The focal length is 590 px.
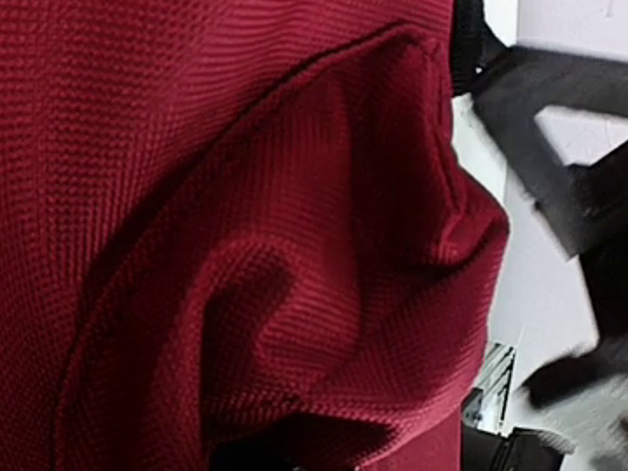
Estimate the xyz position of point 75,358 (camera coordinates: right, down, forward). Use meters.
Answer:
(-0.036, 0.019, 0.083)

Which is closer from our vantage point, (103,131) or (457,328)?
(103,131)

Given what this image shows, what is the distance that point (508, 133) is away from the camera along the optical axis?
0.114 metres

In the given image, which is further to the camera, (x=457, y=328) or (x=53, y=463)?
(x=457, y=328)

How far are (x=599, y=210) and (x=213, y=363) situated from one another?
108mm

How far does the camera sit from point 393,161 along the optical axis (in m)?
0.101

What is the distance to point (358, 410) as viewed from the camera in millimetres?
92

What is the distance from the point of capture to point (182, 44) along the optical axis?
76 millimetres

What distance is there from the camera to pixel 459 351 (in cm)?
9.9

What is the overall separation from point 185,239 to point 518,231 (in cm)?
66.4

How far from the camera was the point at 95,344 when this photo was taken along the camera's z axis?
8.4 cm

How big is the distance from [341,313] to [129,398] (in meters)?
0.036

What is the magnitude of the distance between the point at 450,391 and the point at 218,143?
0.057m

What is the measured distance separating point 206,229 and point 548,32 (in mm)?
675

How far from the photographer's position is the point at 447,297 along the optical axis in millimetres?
102

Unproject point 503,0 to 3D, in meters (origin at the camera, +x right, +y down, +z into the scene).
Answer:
(0.204, -0.251, 0.583)

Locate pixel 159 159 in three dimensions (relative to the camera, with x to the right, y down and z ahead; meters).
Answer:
(-0.022, -0.011, 0.083)

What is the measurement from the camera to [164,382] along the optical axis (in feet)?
0.263

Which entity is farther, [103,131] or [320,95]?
[320,95]

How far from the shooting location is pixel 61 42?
67 mm
